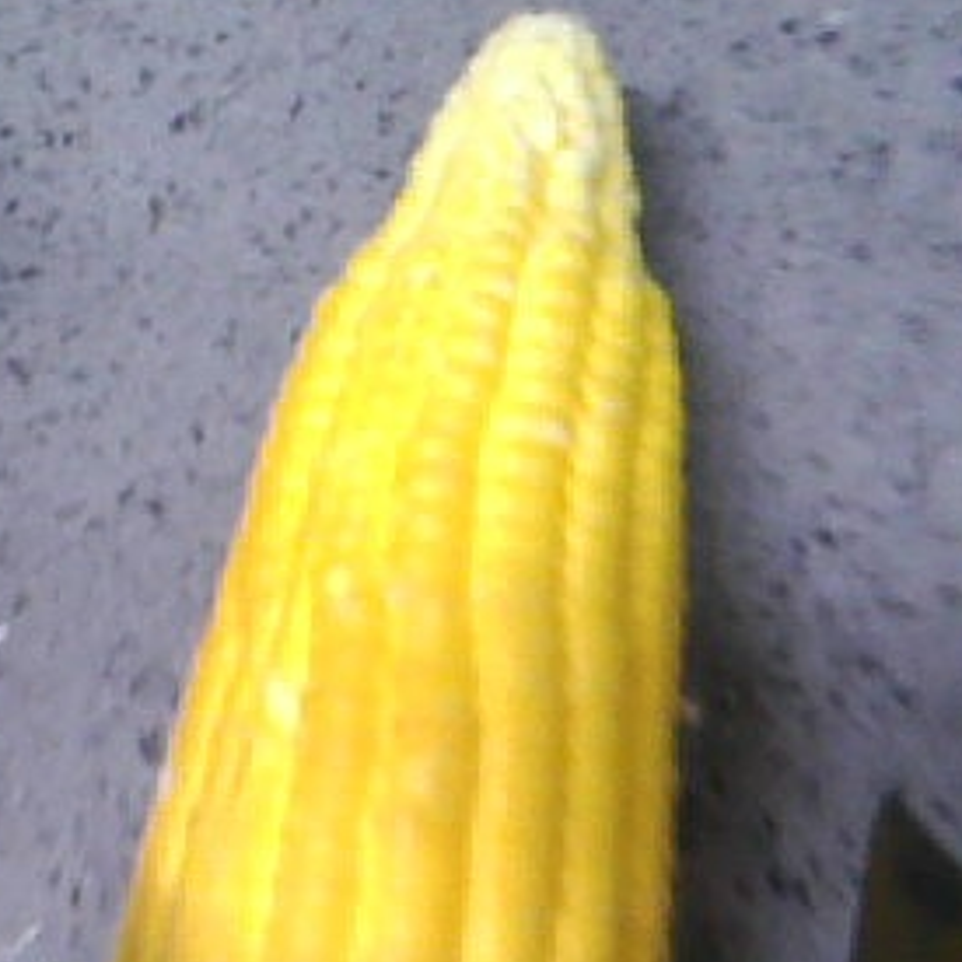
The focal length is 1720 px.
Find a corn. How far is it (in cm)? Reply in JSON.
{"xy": [432, 781], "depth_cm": 14.5}
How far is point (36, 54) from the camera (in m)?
0.233
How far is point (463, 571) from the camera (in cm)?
15.3
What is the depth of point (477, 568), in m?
0.153
